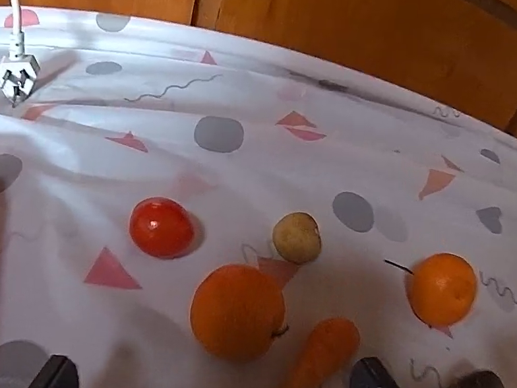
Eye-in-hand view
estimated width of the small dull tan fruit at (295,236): 0.9 in
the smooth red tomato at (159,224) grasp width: 1.2 in
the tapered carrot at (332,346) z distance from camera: 6.4 in
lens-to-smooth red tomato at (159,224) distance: 7.1 in
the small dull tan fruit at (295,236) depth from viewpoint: 7.9 in
